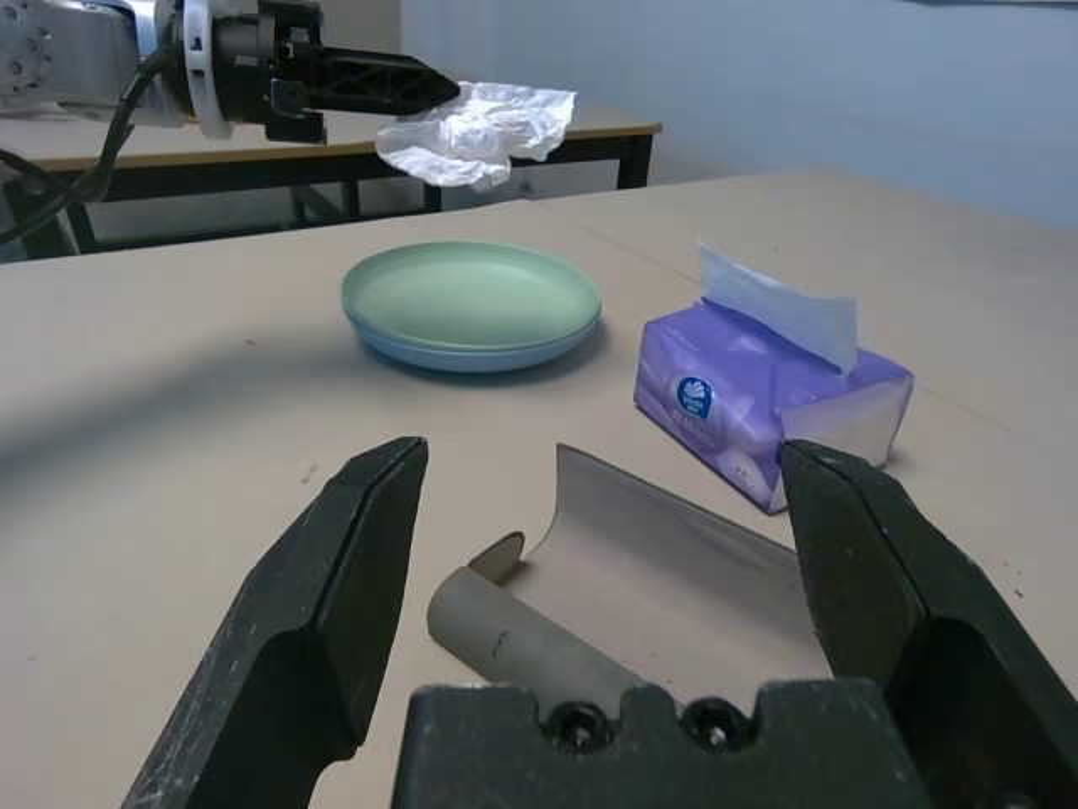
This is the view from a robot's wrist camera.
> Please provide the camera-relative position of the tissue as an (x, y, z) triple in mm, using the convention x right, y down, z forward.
(-35, -130, 335)
